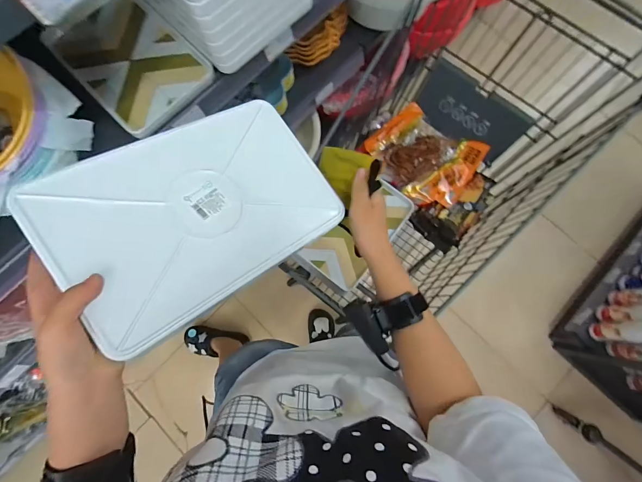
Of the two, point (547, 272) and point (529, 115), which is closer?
point (529, 115)

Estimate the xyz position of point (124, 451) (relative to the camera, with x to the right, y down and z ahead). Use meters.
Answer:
(-0.183, 0.196, 0.286)

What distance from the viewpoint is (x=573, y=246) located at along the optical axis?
1.283 m

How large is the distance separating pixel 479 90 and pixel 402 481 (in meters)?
0.807

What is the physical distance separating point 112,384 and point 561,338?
5.239ft

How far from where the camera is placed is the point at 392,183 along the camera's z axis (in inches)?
34.26

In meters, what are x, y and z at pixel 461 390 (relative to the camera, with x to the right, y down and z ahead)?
(0.153, 0.164, 0.335)

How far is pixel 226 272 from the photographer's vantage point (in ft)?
1.057

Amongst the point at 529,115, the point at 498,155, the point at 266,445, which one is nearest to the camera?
the point at 266,445

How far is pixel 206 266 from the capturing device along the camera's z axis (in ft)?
1.047

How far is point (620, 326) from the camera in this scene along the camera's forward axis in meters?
1.053

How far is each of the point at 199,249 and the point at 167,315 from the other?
0.072 meters

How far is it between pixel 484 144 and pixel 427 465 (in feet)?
2.571

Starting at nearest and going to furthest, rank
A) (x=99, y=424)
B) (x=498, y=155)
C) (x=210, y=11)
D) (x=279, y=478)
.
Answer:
(x=279, y=478)
(x=99, y=424)
(x=210, y=11)
(x=498, y=155)

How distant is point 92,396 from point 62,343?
56mm

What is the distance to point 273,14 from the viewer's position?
0.560 m

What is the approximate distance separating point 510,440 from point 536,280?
129.4cm

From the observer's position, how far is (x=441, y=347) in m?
0.351

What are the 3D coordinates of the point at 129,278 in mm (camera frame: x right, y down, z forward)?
(-183, 36, 292)

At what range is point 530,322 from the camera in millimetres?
1301

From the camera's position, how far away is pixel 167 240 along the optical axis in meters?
0.314

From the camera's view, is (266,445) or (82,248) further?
(82,248)

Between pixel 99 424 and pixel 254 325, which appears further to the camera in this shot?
pixel 254 325
